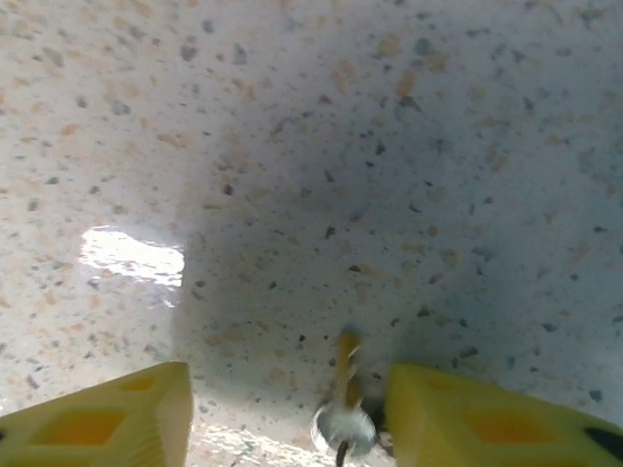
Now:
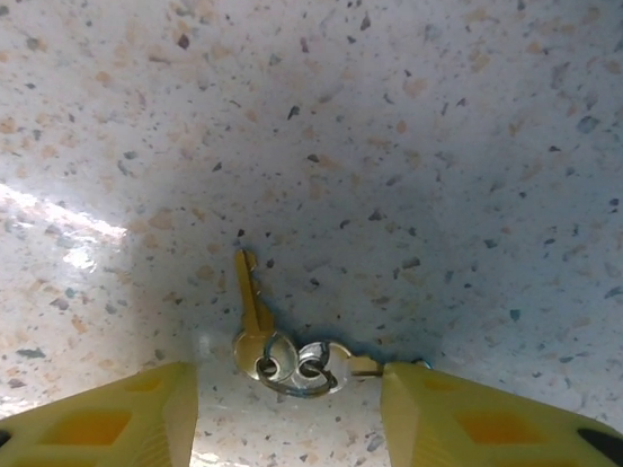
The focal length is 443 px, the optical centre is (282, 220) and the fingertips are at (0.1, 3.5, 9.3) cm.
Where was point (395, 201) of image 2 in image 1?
[440, 296]
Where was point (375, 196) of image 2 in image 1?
[420, 295]
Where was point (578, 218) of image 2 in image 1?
out of view
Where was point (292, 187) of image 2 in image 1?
[340, 295]
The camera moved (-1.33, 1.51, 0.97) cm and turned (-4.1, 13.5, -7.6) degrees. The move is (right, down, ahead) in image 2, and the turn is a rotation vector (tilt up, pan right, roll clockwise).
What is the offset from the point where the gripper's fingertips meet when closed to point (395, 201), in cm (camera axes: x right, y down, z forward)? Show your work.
In image 1: (440, 296)
Lens distortion: small
Corrected for the turn = (440, 296) rotated by (4.1, -13.5, 7.6) degrees = (320, 273)
Disparity in x = 320 − 395 = -75 px
Pixels from centre = 320 − 282 = 38 px
Depth = (focal length × move right − pixels from centre × move ahead) ÷ disparity = (443 × (-1.33) − 38 × 0.97) ÷ (-75) = (-589.19 − 36.86) ÷ (-75) = -626.05 ÷ (-75) = 8.3 cm
Right of the camera = (x − centre x) × depth ÷ focal length = (395 − 282) × 8.3 ÷ 443 = 2.1 cm
Down from the camera = (y − centre y) × depth ÷ focal length = (201 − 220) × 8.3 ÷ 443 = -0.4 cm
Offset = (right, down, depth) − fingertips = (2.1, -0.4, 8.3) − (0.1, 3.5, 9.3) = (2.0, -3.9, -1.0) cm
Between the fingers? no
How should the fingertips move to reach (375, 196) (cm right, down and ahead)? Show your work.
In image 1: (420, 295)
Lens distortion: small
Corrected for the turn = (420, 295) rotated by (4.1, -13.5, 7.6) degrees = (303, 270)
Disparity in y = 270 − 196 = 74 px
Pixels from centre = 270 − 220 = 50 px
Depth = (focal length × move down − pixels from centre × move ahead) ÷ disparity = (443 × 1.51 − 50 × 0.97) ÷ 74 = (668.93 − 48.5) ÷ 74 = 620.43 ÷ 74 = 8.4 cm
Right of the camera = (x − centre x) × depth ÷ focal length = (375 − 282) × 8.4 ÷ 443 = 1.8 cm
Down from the camera = (y − centre y) × depth ÷ focal length = (196 − 220) × 8.4 ÷ 443 = -0.5 cm
Offset = (right, down, depth) − fingertips = (1.8, -0.5, 8.4) − (0.1, 3.5, 9.3) = (1.7, -4.0, -0.9) cm
Between the fingers? no
